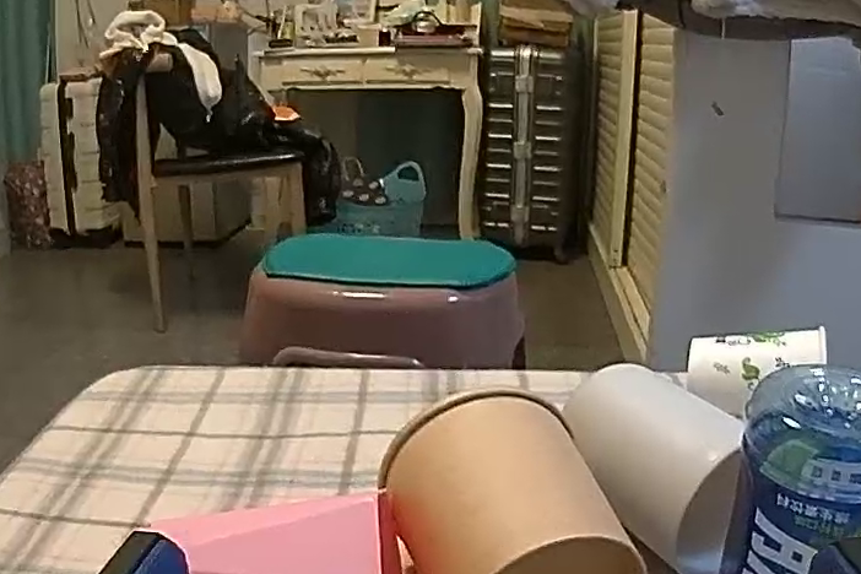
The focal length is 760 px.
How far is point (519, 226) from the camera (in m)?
2.484
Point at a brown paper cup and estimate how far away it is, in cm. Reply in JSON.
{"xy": [520, 552], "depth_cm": 23.7}
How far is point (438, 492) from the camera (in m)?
0.273
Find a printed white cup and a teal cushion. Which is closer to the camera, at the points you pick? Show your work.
Printed white cup: at (662, 453), depth: about 31.5 cm
Teal cushion: at (342, 259), depth: about 92.7 cm
Comparison: 31.5 < 92.7
Answer: printed white cup
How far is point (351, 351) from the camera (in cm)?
83.6
